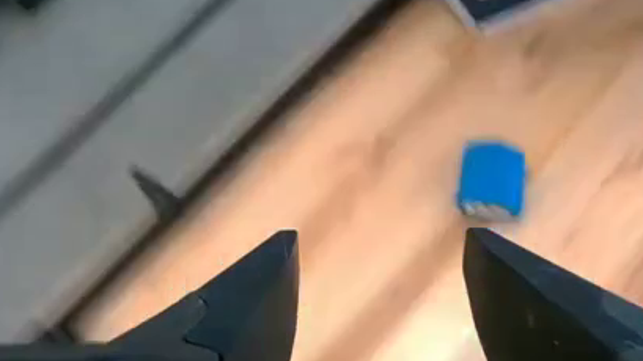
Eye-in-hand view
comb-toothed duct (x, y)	no comb-toothed duct visible
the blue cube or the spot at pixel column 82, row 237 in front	the blue cube
